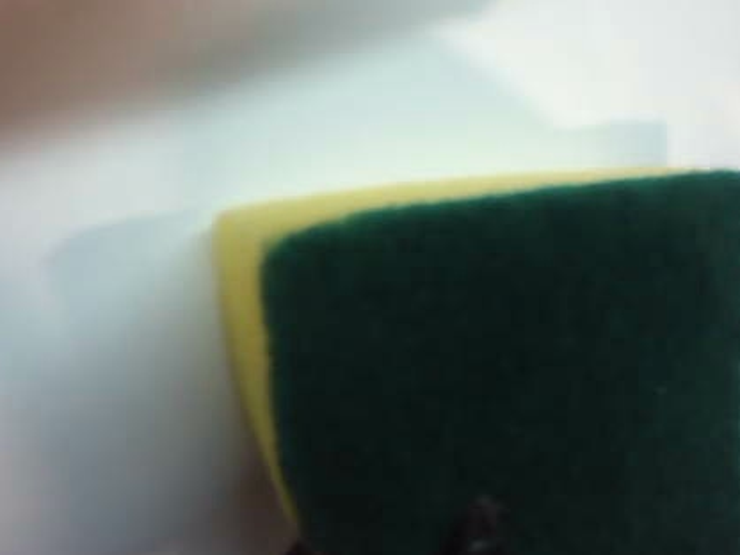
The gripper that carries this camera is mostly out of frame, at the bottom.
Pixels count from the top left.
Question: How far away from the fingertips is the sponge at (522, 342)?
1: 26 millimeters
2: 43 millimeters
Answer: 1

